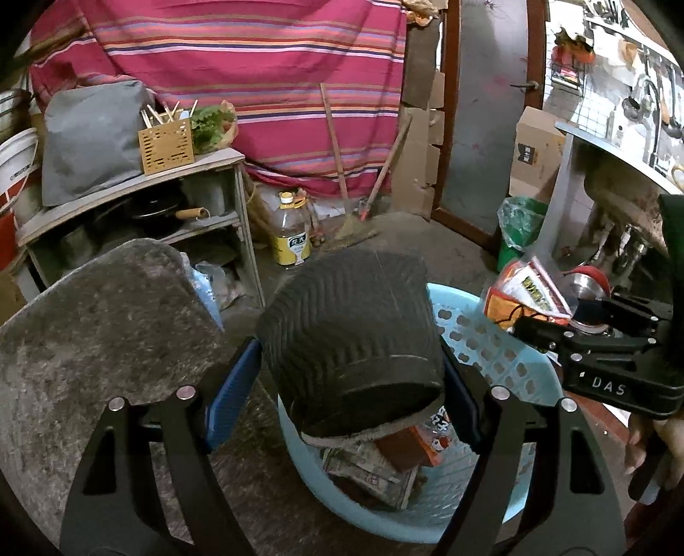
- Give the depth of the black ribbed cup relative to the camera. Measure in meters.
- 0.086 meters.
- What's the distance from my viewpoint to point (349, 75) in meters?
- 1.028 meters.
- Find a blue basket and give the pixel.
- (491, 351)
